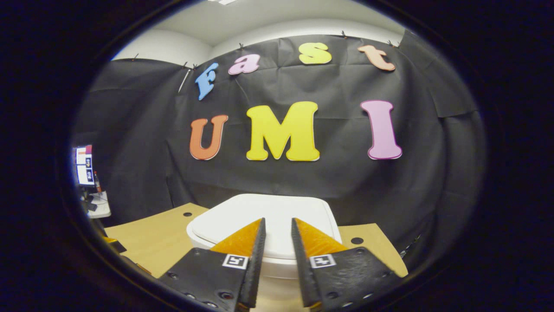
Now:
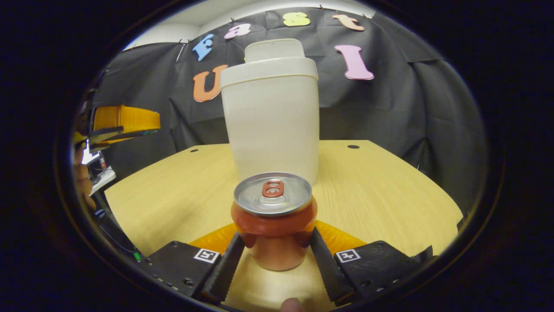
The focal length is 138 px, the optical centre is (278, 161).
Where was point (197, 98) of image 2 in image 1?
[193, 152]
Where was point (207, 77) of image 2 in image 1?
[204, 127]
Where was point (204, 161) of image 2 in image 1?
hidden
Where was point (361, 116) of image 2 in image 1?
[375, 203]
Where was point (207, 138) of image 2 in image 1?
[203, 201]
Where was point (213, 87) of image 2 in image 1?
[210, 144]
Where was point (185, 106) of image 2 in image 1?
[182, 157]
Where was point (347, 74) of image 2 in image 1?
[371, 152]
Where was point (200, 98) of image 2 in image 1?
[196, 154]
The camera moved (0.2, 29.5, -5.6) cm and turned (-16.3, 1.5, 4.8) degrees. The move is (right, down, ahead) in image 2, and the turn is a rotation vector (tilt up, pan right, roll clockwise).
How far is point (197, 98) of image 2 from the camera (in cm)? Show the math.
Same point in image 1: (193, 152)
Lens distortion: too large to triangulate
Depth ≈ 79.0 cm
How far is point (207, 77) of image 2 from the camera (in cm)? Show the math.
Same point in image 1: (204, 127)
Lens distortion: too large to triangulate
Depth ≈ 72.7 cm
